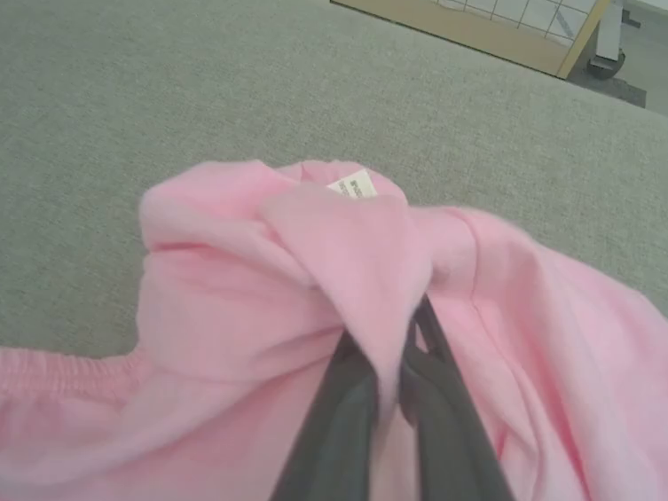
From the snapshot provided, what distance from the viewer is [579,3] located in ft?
1.92

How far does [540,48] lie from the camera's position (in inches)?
26.16

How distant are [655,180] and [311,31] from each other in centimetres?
21.9

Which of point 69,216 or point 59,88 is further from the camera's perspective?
point 59,88

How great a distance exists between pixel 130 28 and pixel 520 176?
243 millimetres

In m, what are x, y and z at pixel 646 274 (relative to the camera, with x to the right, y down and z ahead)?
(0.153, 0.012, 0.201)

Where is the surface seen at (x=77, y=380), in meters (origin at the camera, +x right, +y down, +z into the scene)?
(-0.097, 0.050, 0.174)

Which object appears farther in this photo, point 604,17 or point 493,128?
point 604,17

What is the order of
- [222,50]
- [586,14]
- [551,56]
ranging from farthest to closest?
1. [551,56]
2. [586,14]
3. [222,50]

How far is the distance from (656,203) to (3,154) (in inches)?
13.35

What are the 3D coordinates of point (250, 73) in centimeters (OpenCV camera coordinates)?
(-4.7, -10.0, 25.3)

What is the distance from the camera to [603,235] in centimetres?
20.9

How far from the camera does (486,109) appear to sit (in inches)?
9.62

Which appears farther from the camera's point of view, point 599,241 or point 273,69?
point 273,69

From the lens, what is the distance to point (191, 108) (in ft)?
0.79

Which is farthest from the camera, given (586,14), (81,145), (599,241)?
(586,14)

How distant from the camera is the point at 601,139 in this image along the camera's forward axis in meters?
0.24

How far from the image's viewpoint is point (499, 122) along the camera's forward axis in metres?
0.24

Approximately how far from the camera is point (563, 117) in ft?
0.80

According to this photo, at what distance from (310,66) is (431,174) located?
9.8 cm

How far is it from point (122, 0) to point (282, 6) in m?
0.10

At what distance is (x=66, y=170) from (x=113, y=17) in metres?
0.12

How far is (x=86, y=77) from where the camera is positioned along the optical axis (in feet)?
0.83
